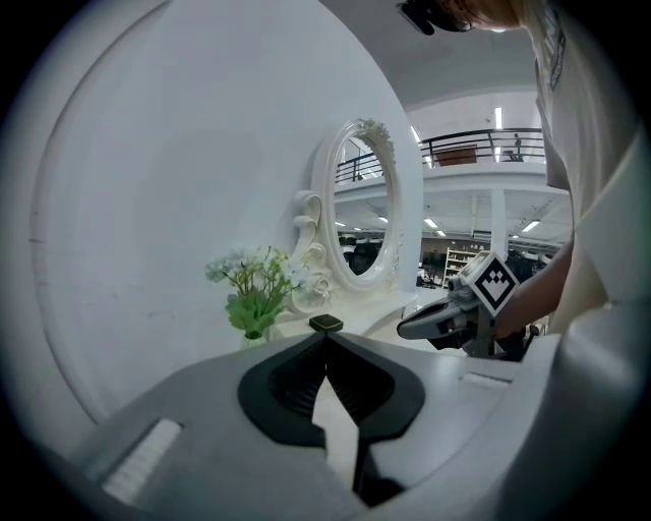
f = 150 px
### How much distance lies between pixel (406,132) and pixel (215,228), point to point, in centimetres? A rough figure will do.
137 centimetres

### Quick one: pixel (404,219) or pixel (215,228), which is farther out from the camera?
pixel (404,219)

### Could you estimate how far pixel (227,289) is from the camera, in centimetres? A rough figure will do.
32 centimetres

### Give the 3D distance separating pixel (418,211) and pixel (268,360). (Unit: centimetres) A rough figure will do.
133 centimetres

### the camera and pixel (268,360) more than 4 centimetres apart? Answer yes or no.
yes

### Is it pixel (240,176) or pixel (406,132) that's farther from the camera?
pixel (406,132)

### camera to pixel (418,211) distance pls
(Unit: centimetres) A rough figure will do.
107 centimetres

